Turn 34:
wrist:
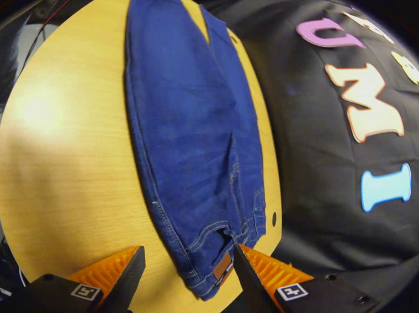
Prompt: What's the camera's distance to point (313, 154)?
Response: That's 62.6 cm.

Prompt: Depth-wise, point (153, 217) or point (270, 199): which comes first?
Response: It's point (153, 217).

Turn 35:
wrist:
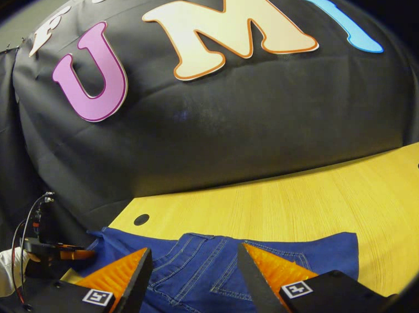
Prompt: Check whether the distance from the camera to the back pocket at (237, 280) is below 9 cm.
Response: Nope.

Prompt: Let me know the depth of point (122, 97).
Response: Its depth is about 38.7 cm.

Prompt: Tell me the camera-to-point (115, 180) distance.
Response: Maybe 53.2 cm.

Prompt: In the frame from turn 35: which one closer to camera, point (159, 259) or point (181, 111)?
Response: Point (159, 259).

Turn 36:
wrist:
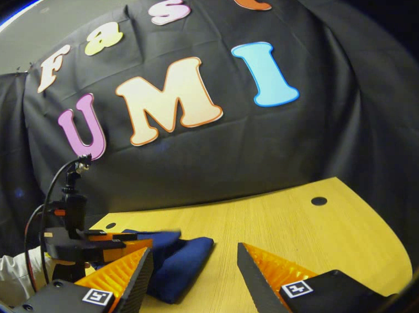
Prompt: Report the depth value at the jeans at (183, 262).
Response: About 35.1 cm.

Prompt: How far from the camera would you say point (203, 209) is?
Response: The depth is 65.8 cm.

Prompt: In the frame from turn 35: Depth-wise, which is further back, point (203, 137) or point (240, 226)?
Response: Farther: point (203, 137)

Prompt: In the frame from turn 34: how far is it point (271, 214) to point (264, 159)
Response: Somewhere around 20.8 cm.

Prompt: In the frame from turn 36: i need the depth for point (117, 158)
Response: Its depth is about 66.5 cm.

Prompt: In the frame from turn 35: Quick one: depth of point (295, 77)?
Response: Estimated at 32.7 cm.

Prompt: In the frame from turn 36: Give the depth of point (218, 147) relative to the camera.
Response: Roughly 63.1 cm from the viewpoint.

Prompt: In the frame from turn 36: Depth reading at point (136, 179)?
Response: That's 68.9 cm.

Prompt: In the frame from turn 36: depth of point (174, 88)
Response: About 60.0 cm from the camera.

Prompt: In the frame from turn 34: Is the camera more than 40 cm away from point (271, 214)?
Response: Yep.

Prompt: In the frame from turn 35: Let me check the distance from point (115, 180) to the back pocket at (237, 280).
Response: 50.7 cm or so.

